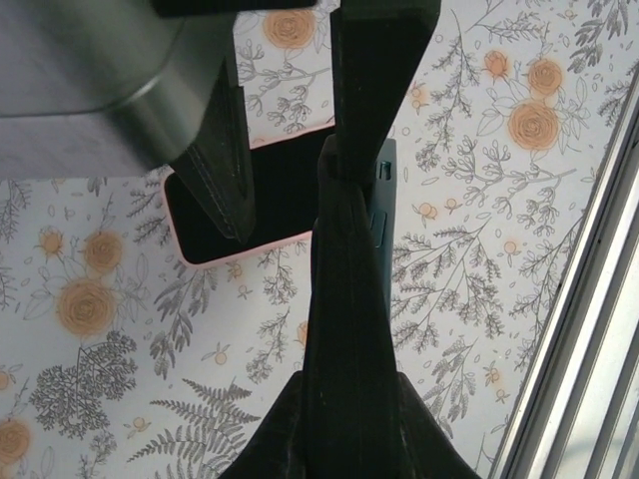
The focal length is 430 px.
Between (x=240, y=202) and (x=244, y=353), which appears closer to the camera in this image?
(x=240, y=202)

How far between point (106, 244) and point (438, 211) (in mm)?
246

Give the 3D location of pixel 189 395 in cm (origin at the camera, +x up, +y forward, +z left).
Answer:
(-11.2, 31.3, 9.3)

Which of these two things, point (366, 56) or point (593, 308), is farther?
point (593, 308)

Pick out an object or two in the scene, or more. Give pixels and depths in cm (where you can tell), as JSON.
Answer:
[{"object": "case", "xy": [288, 196], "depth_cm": 31.0}, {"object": "thin strip", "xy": [384, 215]}]

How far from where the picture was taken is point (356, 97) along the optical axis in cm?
9.9

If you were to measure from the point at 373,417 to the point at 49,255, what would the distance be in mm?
329

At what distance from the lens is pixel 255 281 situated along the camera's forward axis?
1.044 feet

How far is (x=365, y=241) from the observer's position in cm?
8.5

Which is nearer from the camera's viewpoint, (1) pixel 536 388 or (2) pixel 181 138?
(2) pixel 181 138

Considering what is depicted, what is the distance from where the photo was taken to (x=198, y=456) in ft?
1.016

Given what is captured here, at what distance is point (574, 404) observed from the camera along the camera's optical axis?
0.308 meters

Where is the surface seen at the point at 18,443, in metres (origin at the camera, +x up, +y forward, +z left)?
(-0.144, 0.312, 0.212)

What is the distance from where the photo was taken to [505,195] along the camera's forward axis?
1.052 feet

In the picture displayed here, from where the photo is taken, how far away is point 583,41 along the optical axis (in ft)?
1.077

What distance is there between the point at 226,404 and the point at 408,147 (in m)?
0.231

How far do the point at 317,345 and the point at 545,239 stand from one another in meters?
0.302

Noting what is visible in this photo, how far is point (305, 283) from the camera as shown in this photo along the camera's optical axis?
317mm
